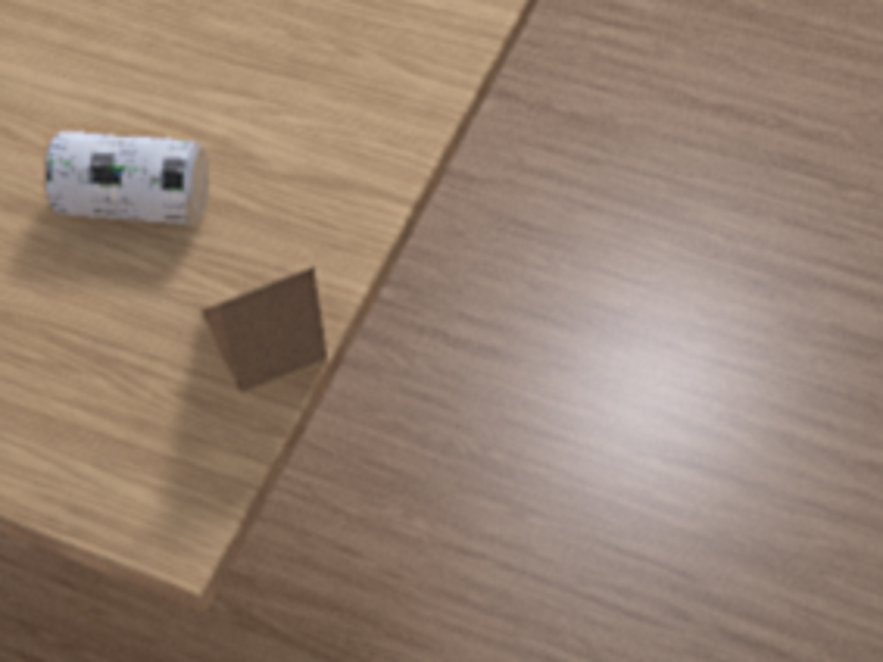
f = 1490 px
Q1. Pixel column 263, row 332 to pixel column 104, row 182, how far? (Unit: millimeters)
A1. 206 millimetres

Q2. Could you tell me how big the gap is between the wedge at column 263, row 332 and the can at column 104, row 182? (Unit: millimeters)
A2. 72 millimetres

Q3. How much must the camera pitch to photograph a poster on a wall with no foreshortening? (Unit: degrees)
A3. 55 deg

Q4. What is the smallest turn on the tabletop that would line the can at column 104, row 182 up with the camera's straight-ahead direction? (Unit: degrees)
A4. 81 deg

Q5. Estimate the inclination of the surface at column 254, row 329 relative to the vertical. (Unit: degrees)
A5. 0 deg

